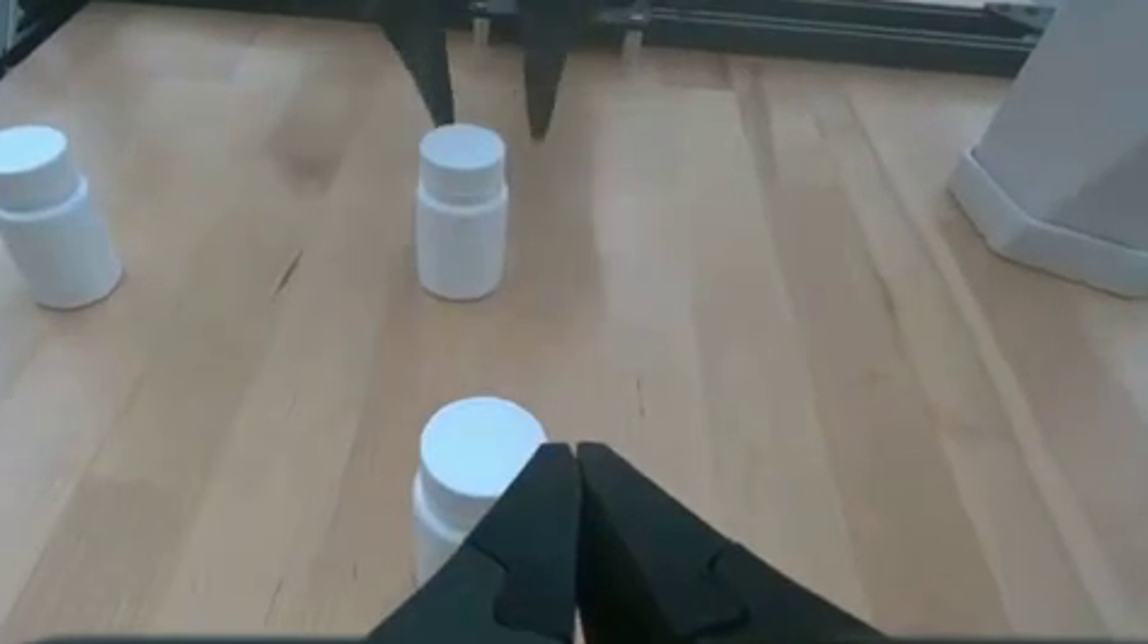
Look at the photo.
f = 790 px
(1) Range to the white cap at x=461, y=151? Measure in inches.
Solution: 12.8
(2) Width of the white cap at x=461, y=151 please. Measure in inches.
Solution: 1.3
